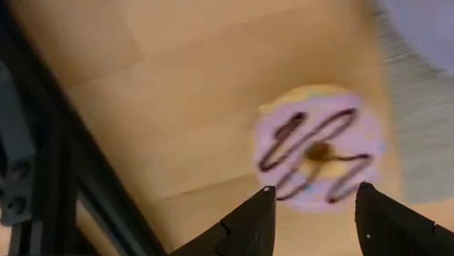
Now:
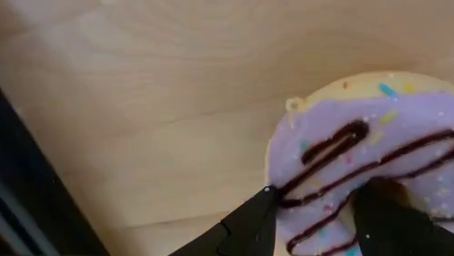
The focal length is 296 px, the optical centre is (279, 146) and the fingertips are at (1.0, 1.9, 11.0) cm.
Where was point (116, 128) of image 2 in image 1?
[154, 131]
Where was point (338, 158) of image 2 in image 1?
[292, 133]
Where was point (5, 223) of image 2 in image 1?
[90, 204]
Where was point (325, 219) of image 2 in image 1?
[290, 170]
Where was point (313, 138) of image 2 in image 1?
[277, 125]
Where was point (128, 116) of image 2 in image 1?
[161, 124]
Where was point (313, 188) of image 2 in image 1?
[282, 152]
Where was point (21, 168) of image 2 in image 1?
[94, 165]
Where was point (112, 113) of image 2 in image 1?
[150, 123]
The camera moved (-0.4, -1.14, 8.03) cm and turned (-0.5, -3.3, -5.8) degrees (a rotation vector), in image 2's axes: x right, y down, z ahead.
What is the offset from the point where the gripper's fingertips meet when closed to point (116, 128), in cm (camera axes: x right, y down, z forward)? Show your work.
Match in image 1: (154, 131)
Lens distortion: small
Corrected for the turn = (154, 131) rotated by (0.5, 3.3, 5.8) degrees = (176, 117)
Shift in x = 176 - 116 = 60 px
Pixels from centre = 176 - 279 = -103 px
Depth = (focal length * move right - pixels from centre * move ahead) / shift = (296 * (-0.4) - (-103) * 8.03) / 60 = (-118.4 - (-827.09)) / 60 = 708.69 / 60 = 11.8 cm
Right of the camera = (x - centre x) * depth / focal length = (116 - 279) * 11.8 / 296 = -6.5 cm
Down from the camera = (y - centre y) * depth / focal length = (128 - 146) * 11.8 / 296 = -0.7 cm
From the fingertips = (right, down, depth) - fingertips = (-6.5, -0.7, 11.8) - (1.0, 1.9, 11.0) = (-7.5, -2.6, 0.8) cm
Would closing now pinch that exact spot? no
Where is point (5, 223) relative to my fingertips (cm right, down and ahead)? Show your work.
Match in image 1: (90, 204)
Lens distortion: small
Corrected for the turn = (90, 204) rotated by (0.5, 3.3, 5.8) degrees = (109, 182)
Shift in x = 109 - 5 = 104 px
Pixels from centre = 109 - 279 = -170 px
Depth = (focal length * move right - pixels from centre * move ahead) / shift = (296 * (-0.4) - (-170) * 8.03) / 104 = (-118.4 - (-1365.1)) / 104 = 1246.7 / 104 = 12.0 cm
Right of the camera = (x - centre x) * depth / focal length = (5 - 279) * 12.0 / 296 = -11.1 cm
Down from the camera = (y - centre y) * depth / focal length = (223 - 146) * 12.0 / 296 = 3.1 cm
From the fingertips = (right, down, depth) - fingertips = (-11.1, 3.1, 12.0) - (1.0, 1.9, 11.0) = (-12.1, 1.2, 1.0) cm
Would closing now pinch that exact spot? no
